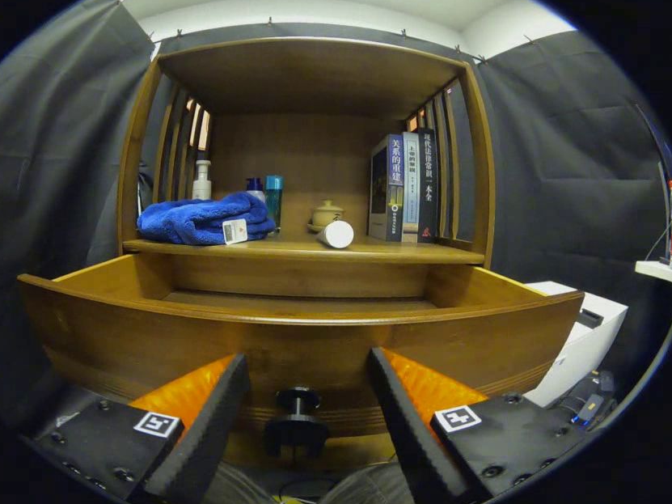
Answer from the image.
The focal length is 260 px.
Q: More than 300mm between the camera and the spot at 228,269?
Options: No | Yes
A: Yes
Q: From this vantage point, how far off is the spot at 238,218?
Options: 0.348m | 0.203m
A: 0.348m
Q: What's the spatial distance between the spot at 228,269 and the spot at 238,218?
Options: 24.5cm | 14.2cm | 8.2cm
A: 14.2cm
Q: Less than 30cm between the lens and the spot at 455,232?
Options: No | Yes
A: No
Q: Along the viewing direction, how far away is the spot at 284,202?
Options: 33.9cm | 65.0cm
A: 65.0cm
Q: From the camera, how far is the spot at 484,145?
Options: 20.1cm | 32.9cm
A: 32.9cm
